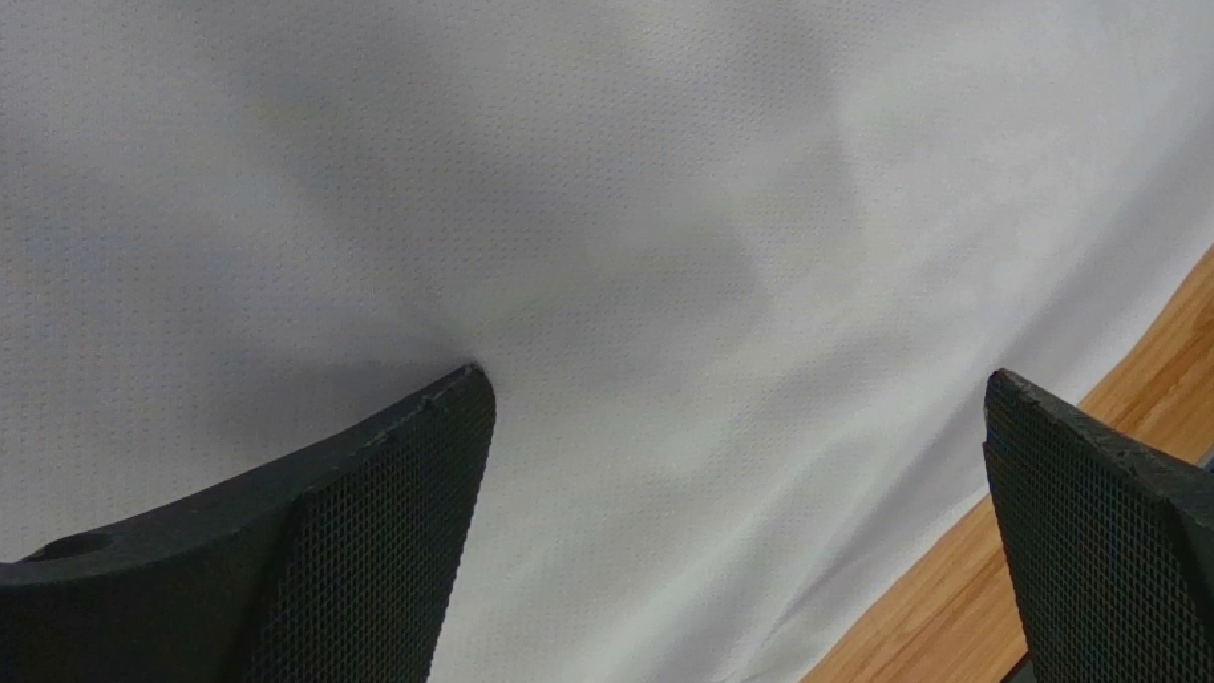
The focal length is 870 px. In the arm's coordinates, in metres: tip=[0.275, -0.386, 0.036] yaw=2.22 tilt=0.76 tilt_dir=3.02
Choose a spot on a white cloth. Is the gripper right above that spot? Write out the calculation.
White cloth: at (740, 108)
Spot straight below the gripper: (656, 334)
Offset right in the picture ≈ 0.018 m
Offset up in the picture ≈ 0.044 m
Picture right, in the arm's axes = (cos(yaw), sin(yaw)) = (cos(2.22), sin(2.22)) = (-0.605, 0.797)
Picture up, in the arm's axes = (-sin(yaw), cos(yaw)) = (-0.797, -0.605)
Move = offset right × picture right + offset up × picture up = 0.018 × (-0.605, 0.797) + 0.044 × (-0.797, -0.605) = (-0.046, -0.012) m
Goal = tip + move = (0.275, -0.386) + (-0.046, -0.012) = (0.229, -0.398) m
Length of the move = √((-0.046)² + (-0.012)²) = 0.048 m
Lined up (within 0.02 m)? 0.048 ≥ 0.02, so no
